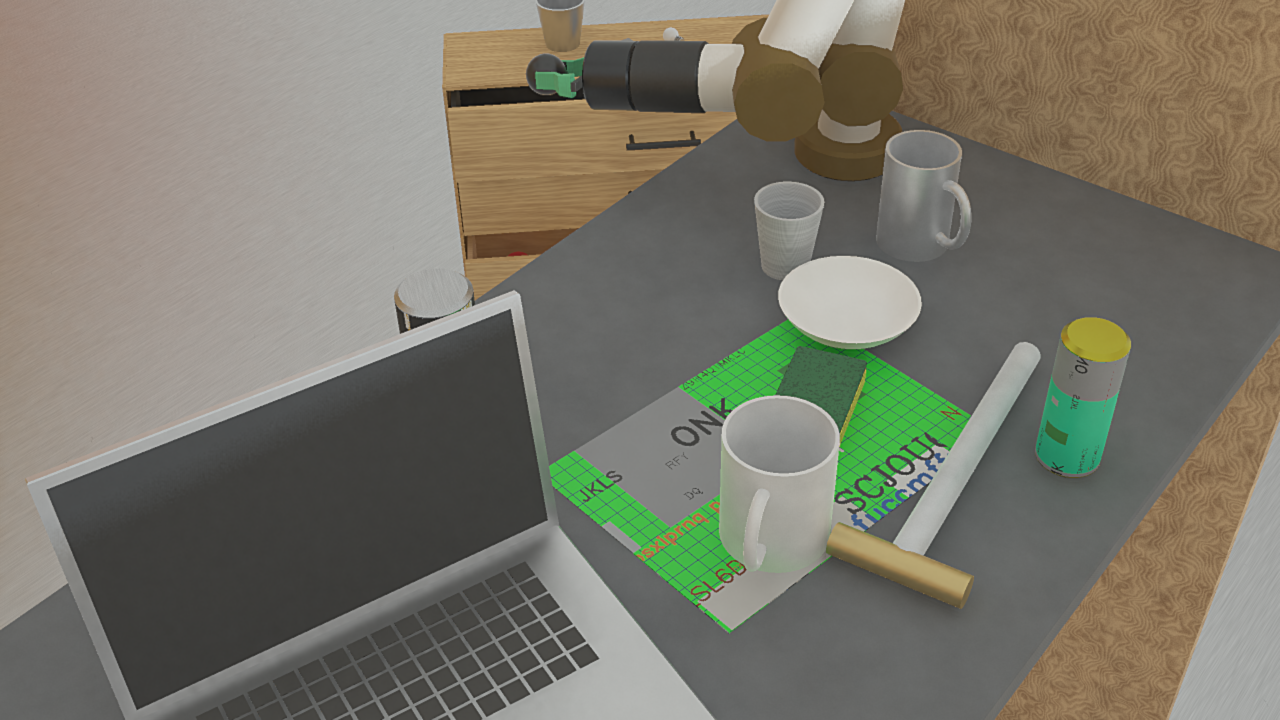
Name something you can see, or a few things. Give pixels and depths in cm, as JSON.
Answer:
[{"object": "cup", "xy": [787, 235], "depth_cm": 134.7}, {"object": "bowl", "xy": [849, 301], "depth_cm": 135.5}]

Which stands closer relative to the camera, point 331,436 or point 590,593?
point 331,436

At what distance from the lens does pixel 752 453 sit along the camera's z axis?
113.4 cm

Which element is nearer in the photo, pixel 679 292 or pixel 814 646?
pixel 814 646

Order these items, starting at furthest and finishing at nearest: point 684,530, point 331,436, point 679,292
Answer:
point 679,292, point 684,530, point 331,436

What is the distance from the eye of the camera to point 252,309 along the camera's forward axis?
2869mm

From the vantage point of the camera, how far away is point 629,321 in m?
1.35

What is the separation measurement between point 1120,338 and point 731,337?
36.2 cm

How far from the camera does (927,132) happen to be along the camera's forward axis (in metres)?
1.39

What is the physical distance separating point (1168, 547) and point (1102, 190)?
47.4cm

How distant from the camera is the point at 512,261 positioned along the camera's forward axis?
2302mm

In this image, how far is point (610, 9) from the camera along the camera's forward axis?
12.617 ft

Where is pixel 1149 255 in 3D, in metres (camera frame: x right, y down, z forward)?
(0.505, -0.103, 1.412)

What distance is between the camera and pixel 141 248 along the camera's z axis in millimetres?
3037

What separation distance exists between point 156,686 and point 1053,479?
715 millimetres

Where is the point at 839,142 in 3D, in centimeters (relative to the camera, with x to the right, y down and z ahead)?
(21.2, -23.1, 151.6)

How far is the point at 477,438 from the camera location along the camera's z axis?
1.05m

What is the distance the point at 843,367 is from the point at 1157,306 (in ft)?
1.09
